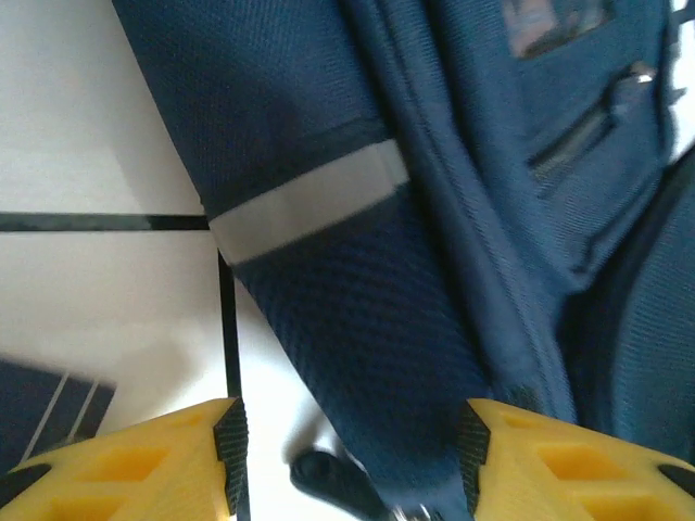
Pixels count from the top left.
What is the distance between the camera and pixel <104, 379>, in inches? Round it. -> 4 inches.
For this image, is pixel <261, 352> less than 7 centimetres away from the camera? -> Nope.
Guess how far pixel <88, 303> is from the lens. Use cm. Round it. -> 9 centimetres.
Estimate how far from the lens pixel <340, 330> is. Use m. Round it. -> 0.09 metres.
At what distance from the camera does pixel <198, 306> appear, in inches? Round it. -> 4 inches.
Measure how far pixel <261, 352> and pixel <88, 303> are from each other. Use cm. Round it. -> 4 centimetres.
